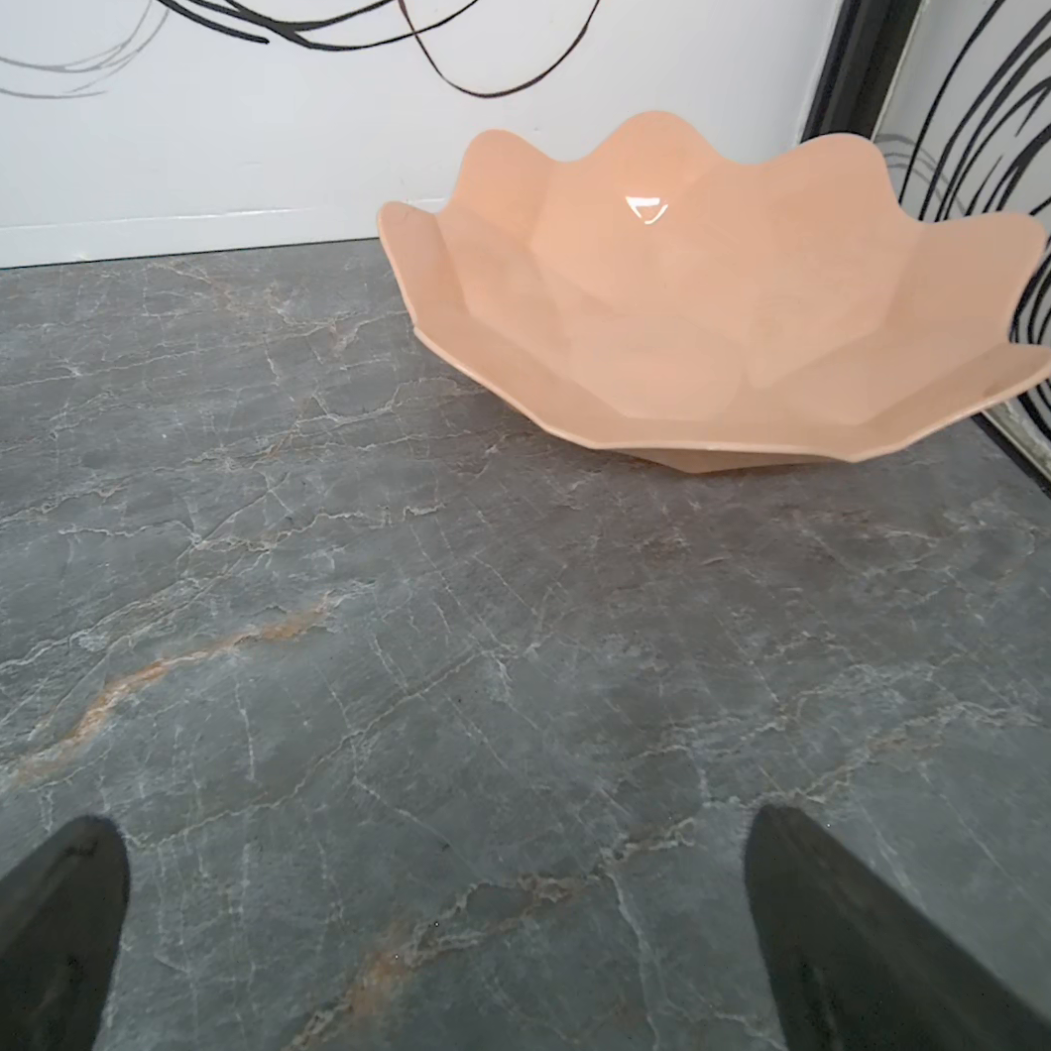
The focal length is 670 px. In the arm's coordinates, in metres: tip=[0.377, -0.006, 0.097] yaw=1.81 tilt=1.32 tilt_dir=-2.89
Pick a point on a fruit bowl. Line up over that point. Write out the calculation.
Fruit bowl: at (708, 311)
Where the gripper would land: (445, 1009)
Error right in the picture ~ 0.140 m
Error up in the picture ~ 0.261 m
Picture right, in the arm's axes = (cos(yaw), sin(yaw)) = (cos(1.81), sin(1.81)) = (-0.237, 0.972)
Picture up, in the arm's axes = (-sin(yaw), cos(yaw)) = (-0.972, -0.237)
Move = error right * picture right + error up * picture up = 0.140 * (-0.237, 0.972) + 0.261 * (-0.972, -0.237) = (-0.287, 0.074) m
New position = tip + move = (0.377, -0.006) + (-0.287, 0.074) = (0.090, 0.068) m
Length of the move = sqrt((-0.287)**2 + 0.074**2) = 0.296 m
Lined up before moving (within 0.02 m)? 0.296 >= 0.02, so no
